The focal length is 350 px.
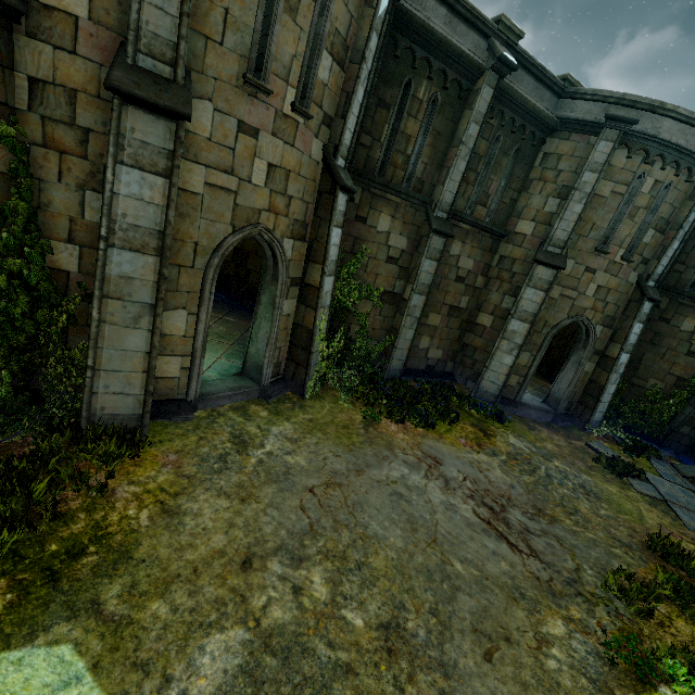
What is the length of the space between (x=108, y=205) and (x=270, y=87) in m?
3.44

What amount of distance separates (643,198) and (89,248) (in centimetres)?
1523

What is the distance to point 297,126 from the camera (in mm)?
6758

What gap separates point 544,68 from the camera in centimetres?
1034

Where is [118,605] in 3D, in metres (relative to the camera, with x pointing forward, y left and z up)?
(3.82, 2.51, -2.84)

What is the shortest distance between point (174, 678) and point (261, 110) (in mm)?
7908

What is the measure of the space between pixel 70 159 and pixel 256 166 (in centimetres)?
282

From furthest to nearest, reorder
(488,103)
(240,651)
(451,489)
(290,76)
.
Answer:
(488,103), (451,489), (290,76), (240,651)

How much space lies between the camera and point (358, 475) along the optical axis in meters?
7.00

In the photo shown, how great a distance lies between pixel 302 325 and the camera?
8891 millimetres

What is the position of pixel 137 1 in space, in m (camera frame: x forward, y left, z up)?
(4.57, 2.77, 4.55)

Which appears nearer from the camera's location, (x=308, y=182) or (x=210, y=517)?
(x=210, y=517)

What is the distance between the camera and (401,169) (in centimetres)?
1013

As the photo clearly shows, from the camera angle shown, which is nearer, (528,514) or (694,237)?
(528,514)

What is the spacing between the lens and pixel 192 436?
6.77 m

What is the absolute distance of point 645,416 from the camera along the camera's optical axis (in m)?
14.1

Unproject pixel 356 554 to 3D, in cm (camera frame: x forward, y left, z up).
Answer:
(530, -14, -316)

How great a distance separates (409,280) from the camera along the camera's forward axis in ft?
37.4

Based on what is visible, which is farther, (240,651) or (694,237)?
(694,237)

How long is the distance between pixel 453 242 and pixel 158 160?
9355 millimetres

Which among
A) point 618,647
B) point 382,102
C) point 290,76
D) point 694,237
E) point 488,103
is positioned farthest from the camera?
point 694,237

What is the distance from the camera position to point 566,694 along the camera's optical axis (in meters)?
4.13

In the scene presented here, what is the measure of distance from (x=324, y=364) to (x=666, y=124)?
1242 cm
